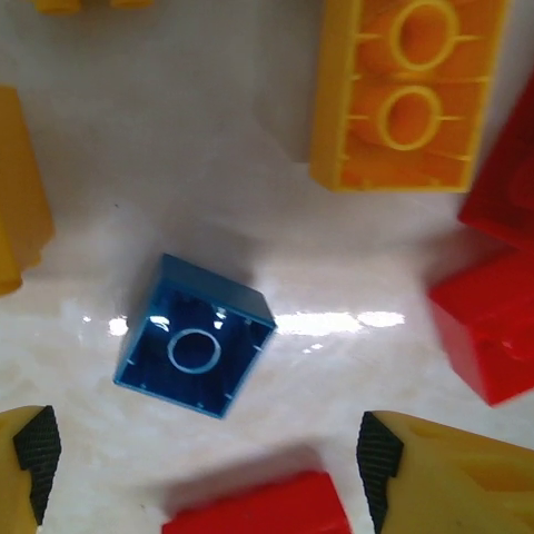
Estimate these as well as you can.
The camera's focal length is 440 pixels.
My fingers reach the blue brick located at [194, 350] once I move 0.2 inches left, 0.1 inches up and 1.0 inches forward.
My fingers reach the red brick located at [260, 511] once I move 0.7 inches right, 2.6 inches down and 1.1 inches forward.
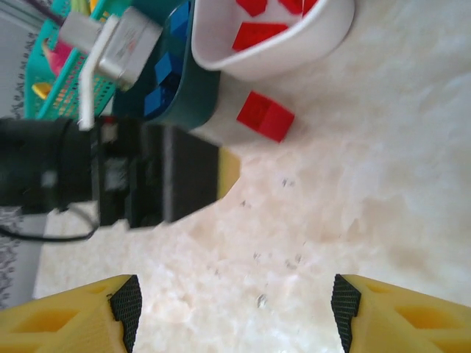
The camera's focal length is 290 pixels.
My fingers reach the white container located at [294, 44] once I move 2.0 inches right, 2.7 inches up and 8.0 inches forward.
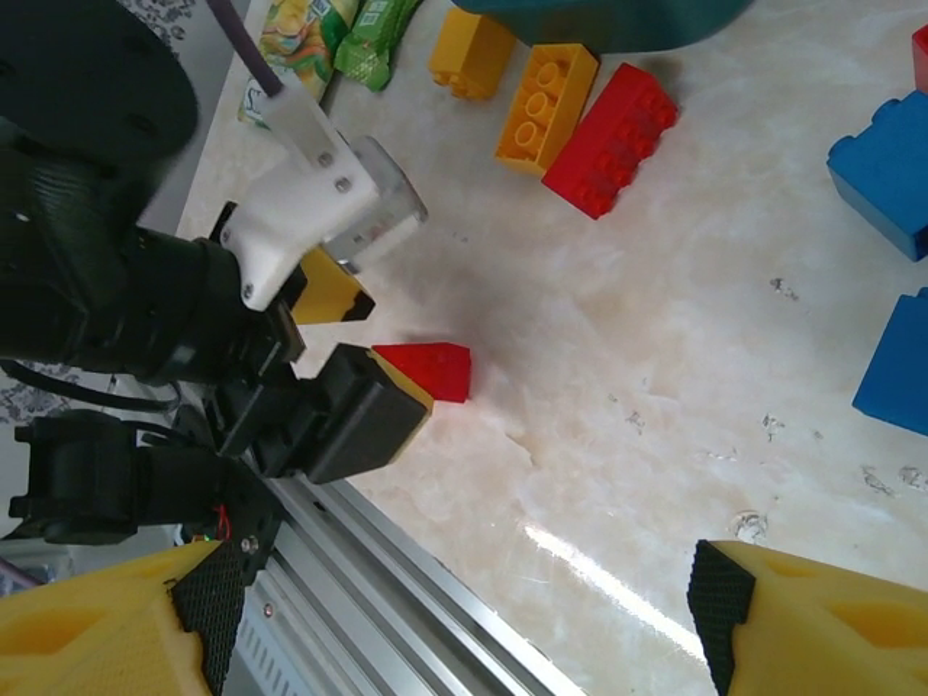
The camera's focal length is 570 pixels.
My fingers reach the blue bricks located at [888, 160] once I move 5.4 inches right, 1.9 inches up and 4.9 inches forward.
